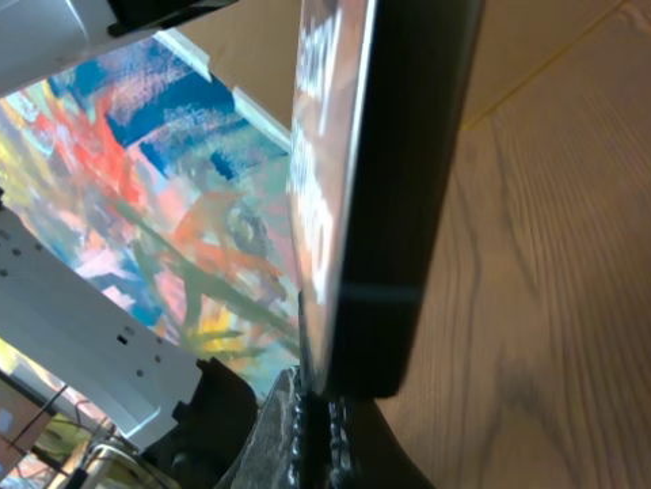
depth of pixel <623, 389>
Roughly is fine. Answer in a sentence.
Seen from the camera, pixel <623, 389> lies at a depth of 26 cm.
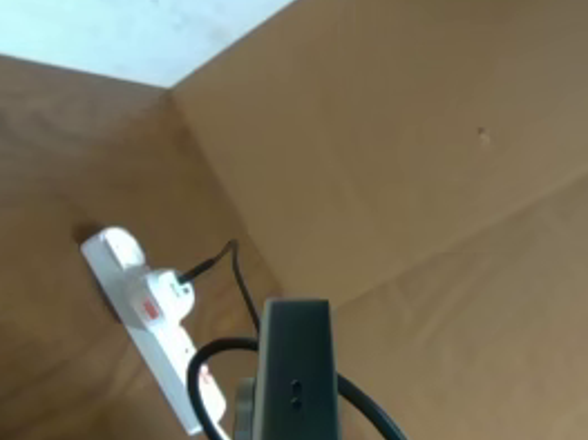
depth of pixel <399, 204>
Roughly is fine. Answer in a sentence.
Seen from the camera, pixel <399, 204> lies at a depth of 103 cm.
